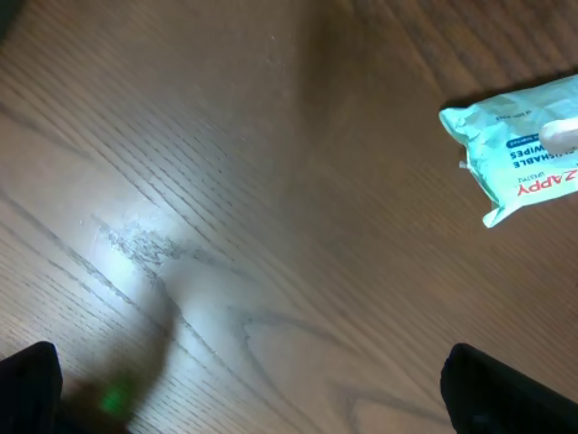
Q1. Must the jaws be moved left so they line up with the wipes packet at column 550, row 136? Yes or no?
A1. no

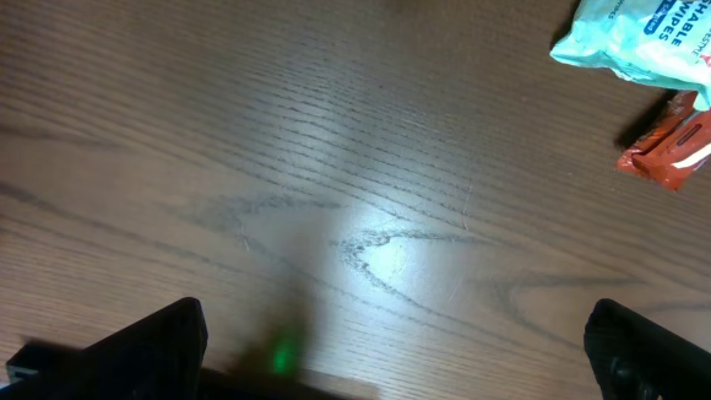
Q2. Must the jaws be moved left so they line up with the pale green packet at column 665, row 39? Yes or no?
A2. no

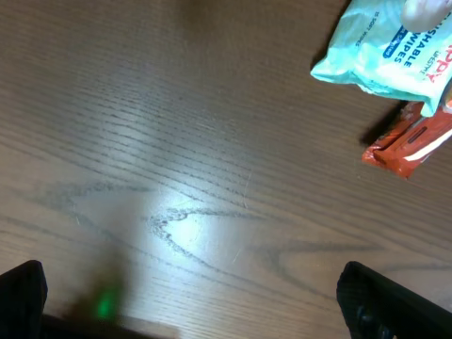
Q3. Must the jaws be moved left so they line up with the pale green packet at column 400, row 62? Yes or no?
A3. no

